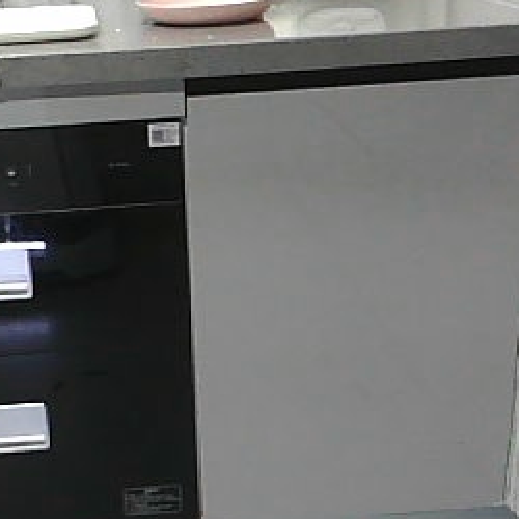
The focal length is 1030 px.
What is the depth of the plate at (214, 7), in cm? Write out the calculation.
True size ≈ 17.2 cm
Edges: (140, 7), (266, 7)
Size in pixels = 266 - 140 = 126 px
Depth = focal length × true size / size in pixels = 1030 × 17.2 / 126 = 140.6 cm
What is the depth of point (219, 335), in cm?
141.8
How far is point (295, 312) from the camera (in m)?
1.410
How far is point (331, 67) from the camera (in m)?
1.268
